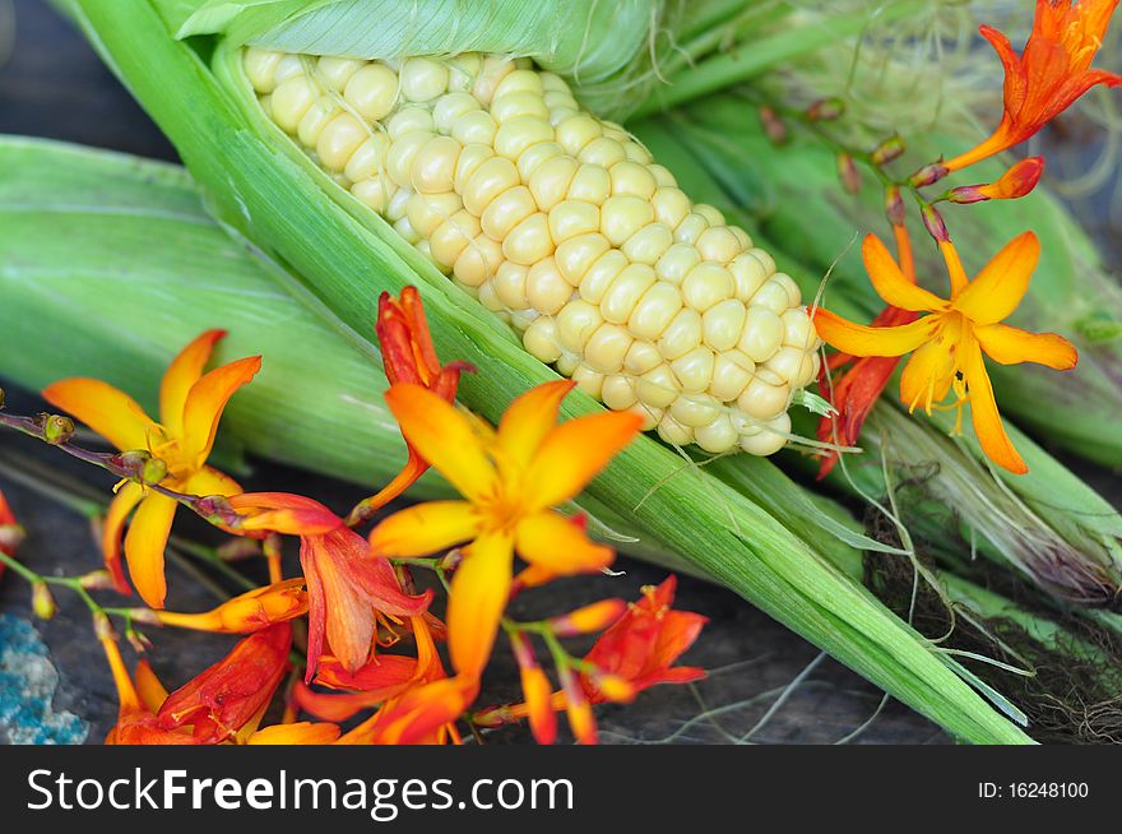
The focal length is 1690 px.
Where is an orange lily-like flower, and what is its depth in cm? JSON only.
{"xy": [500, 499], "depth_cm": 30.5}
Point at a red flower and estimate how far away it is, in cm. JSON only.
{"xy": [409, 369], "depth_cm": 32.5}
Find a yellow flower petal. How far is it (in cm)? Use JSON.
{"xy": [478, 602], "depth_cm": 29.2}
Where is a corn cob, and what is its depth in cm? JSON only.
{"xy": [560, 236], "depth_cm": 34.2}
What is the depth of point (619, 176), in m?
0.349
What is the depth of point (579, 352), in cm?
34.7
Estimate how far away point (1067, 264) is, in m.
0.423
